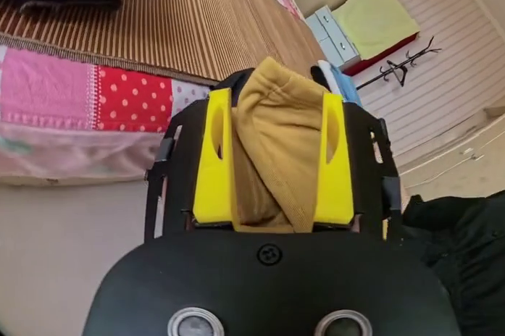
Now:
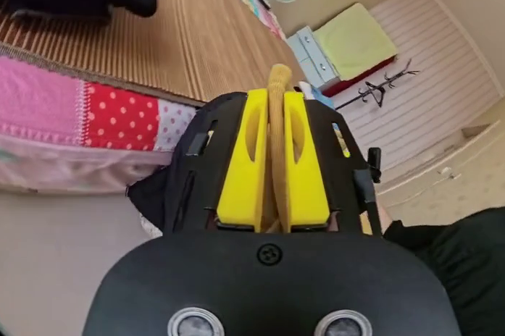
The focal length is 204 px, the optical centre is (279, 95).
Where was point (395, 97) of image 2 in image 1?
[417, 76]
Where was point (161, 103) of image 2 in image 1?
[174, 83]
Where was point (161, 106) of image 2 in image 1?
[175, 86]
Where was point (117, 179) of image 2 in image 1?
[135, 162]
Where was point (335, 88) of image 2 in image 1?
[356, 67]
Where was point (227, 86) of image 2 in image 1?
[243, 65]
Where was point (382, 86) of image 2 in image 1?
[403, 65]
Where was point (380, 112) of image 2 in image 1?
[402, 91]
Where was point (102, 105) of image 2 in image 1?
[113, 88]
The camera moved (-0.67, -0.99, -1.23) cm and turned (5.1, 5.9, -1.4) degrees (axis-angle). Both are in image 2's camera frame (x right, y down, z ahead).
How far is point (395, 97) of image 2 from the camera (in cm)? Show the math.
Match in image 1: (417, 76)
Lens distortion: too large to triangulate
Depth by eye ≈ 239.9 cm
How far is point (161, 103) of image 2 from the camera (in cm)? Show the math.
Match in image 1: (174, 83)
Lens distortion: too large to triangulate
Depth by eye ≈ 28.0 cm
